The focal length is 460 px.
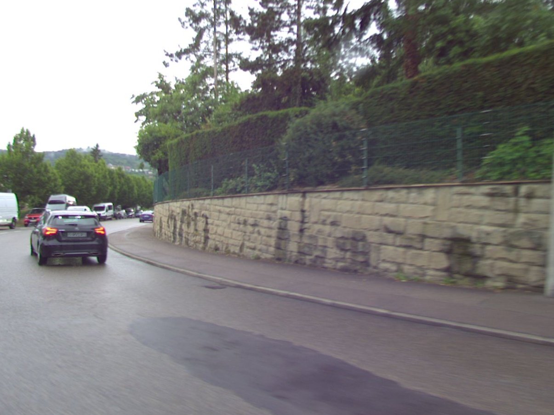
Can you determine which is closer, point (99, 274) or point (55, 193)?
point (99, 274)

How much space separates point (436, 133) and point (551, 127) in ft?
6.41

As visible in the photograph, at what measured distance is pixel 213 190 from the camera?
16403mm

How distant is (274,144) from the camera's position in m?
13.1

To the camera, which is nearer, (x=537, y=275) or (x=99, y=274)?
(x=537, y=275)

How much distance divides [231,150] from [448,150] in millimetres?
7567

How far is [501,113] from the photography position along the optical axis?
886cm

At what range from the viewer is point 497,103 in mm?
8838

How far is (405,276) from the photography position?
9.40m

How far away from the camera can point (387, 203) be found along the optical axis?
9713mm

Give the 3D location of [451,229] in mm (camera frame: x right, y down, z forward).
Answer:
(3204, 393, 8770)

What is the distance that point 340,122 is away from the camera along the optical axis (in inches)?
427

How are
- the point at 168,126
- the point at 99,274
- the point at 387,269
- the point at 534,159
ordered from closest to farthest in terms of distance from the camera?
the point at 534,159
the point at 387,269
the point at 99,274
the point at 168,126

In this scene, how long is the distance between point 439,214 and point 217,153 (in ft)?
29.1

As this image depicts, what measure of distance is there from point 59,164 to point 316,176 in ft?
165

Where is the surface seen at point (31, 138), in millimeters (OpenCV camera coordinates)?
(-21520, -5828, 38540)

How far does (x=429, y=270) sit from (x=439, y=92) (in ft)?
11.4

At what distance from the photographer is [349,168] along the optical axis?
11.4 metres

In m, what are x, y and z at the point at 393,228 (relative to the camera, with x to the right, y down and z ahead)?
(2.35, 0.41, 9.57)

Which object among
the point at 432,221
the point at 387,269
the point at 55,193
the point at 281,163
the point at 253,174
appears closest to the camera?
the point at 432,221

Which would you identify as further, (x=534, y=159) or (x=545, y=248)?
(x=534, y=159)

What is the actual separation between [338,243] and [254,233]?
3121 mm

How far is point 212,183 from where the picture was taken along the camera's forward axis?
48.8 feet
